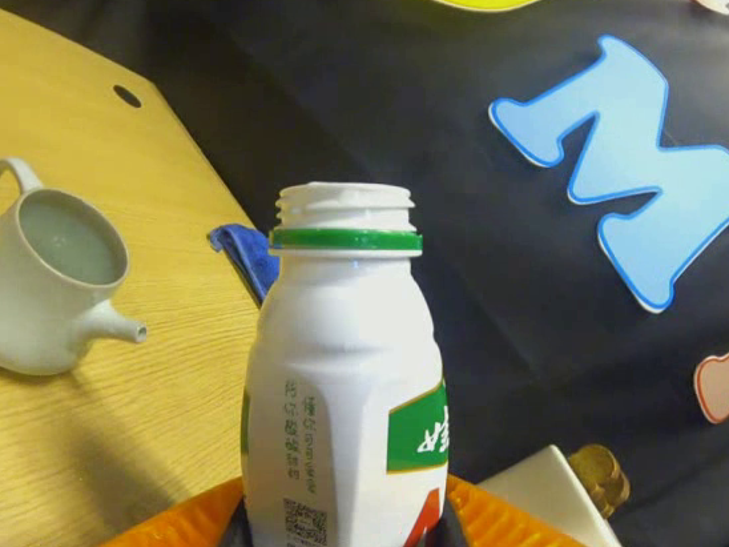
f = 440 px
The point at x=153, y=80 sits 58.1 cm from the camera.
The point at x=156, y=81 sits 58.2 cm from the camera.
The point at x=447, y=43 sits 49.1 cm from the camera.
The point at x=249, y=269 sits 44.2 cm from the camera.
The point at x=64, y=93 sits 37.7 cm from the camera.
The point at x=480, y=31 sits 47.9 cm from the camera.
